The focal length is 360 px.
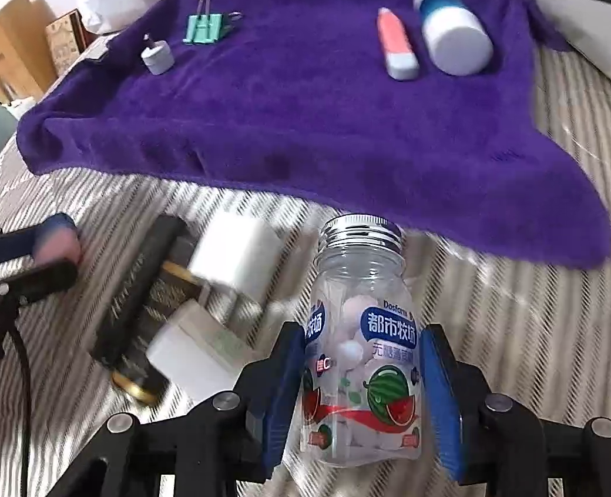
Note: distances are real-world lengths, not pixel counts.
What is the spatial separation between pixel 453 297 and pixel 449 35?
0.460 feet

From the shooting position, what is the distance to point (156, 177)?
19.8cm

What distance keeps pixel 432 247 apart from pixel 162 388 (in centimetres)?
12.8

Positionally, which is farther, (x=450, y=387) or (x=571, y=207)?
(x=571, y=207)

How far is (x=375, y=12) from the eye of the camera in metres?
0.23

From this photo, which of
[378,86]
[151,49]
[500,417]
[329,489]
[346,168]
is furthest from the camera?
[151,49]

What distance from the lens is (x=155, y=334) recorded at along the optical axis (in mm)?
141

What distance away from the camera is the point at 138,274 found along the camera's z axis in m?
0.16

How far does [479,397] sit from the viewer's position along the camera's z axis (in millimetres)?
72

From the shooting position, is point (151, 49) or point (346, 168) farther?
point (151, 49)

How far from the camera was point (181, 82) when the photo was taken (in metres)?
0.24

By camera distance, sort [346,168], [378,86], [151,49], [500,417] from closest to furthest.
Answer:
[500,417] < [346,168] < [378,86] < [151,49]

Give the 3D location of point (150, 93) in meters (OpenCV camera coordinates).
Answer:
(-0.125, -0.118, 0.246)

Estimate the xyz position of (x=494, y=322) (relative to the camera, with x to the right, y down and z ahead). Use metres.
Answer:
(0.070, 0.028, 0.120)

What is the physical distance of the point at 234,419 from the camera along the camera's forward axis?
7.4 centimetres

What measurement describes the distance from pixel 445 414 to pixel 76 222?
23.2cm

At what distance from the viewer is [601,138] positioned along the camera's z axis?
0.478 feet

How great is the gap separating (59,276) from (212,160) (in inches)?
4.42

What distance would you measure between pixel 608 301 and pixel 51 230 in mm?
288

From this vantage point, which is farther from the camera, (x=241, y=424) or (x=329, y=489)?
(x=329, y=489)

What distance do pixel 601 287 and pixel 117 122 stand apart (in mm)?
256

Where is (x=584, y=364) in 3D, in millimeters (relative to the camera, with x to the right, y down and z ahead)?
(104, 46, 102)

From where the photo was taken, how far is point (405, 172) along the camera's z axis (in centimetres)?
12.2
